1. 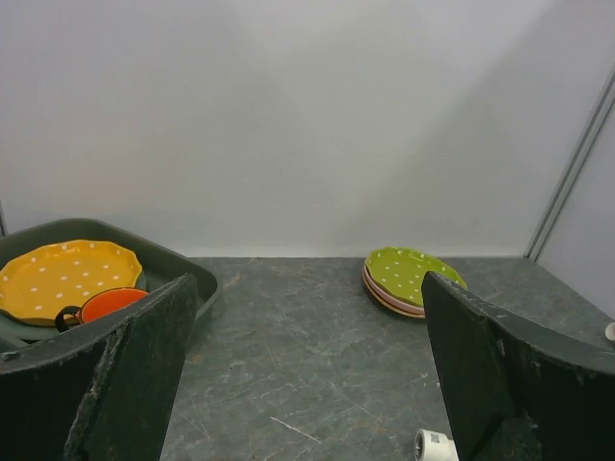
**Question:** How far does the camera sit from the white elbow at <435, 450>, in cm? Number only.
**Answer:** 43.4

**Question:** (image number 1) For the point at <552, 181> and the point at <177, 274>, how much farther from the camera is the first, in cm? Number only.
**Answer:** 30.1

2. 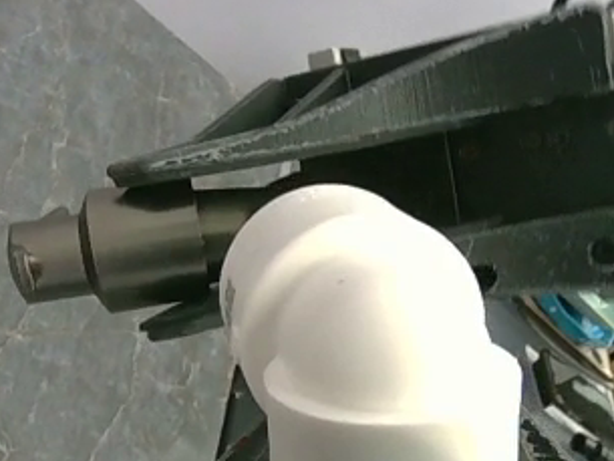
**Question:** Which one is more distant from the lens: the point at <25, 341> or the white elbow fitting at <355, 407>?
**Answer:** point at <25, 341>

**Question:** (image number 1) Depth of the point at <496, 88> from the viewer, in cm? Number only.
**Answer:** 78.9

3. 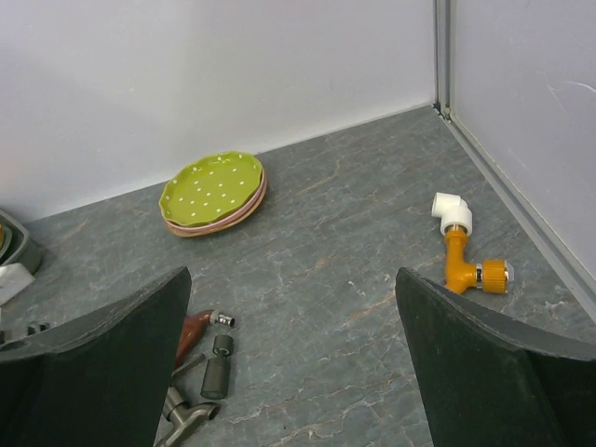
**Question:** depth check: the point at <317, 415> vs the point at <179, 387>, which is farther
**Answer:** point at <179, 387>

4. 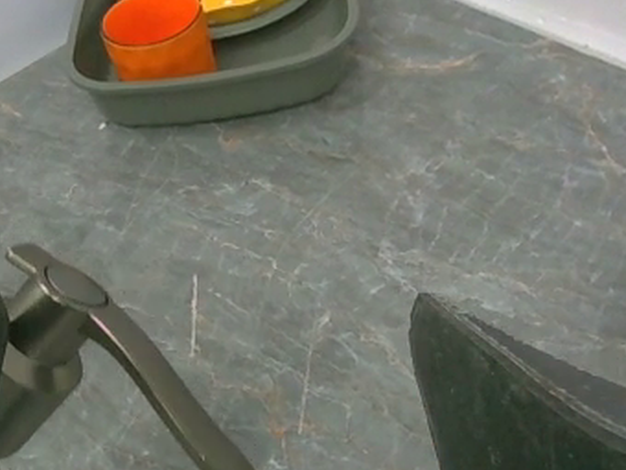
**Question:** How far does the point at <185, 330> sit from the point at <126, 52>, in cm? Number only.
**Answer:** 23.4

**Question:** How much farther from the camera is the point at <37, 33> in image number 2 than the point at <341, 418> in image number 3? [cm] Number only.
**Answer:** 25.8

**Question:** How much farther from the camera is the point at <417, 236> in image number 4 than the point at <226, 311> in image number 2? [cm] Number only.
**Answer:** 38.9

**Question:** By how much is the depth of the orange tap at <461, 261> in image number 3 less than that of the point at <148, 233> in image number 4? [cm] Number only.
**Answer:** 11.4

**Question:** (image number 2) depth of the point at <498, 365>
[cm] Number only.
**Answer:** 10.0

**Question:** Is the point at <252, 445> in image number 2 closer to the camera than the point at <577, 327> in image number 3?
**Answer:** yes

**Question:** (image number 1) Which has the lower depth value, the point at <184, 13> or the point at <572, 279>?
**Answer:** point at <184, 13>

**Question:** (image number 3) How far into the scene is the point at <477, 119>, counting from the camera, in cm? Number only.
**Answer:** 62.2

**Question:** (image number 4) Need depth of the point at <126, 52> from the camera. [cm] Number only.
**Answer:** 56.0

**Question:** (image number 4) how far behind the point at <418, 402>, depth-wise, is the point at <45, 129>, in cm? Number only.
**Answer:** 19.9

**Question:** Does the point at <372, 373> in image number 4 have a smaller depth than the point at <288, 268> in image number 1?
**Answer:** yes

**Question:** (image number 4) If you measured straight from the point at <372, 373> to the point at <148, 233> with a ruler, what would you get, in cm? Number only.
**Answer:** 20.4

